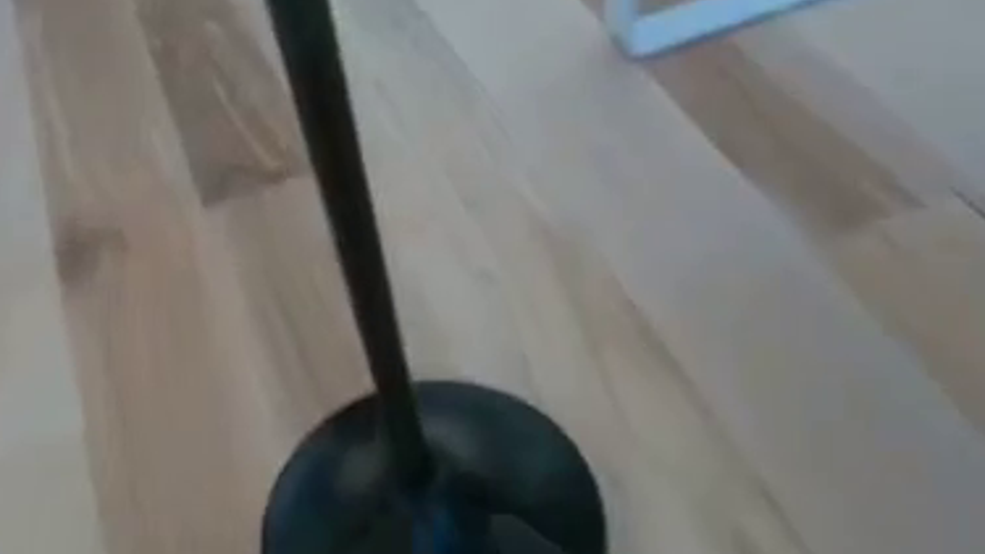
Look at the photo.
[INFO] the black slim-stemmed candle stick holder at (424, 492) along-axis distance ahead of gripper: 4.6 centimetres
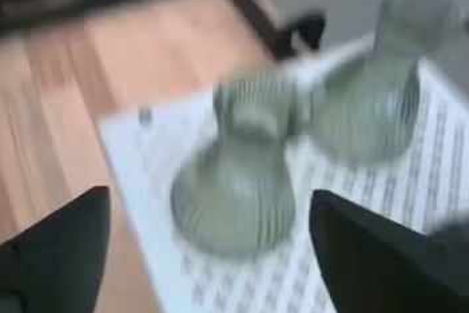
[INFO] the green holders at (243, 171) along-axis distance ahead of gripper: 9.5 centimetres
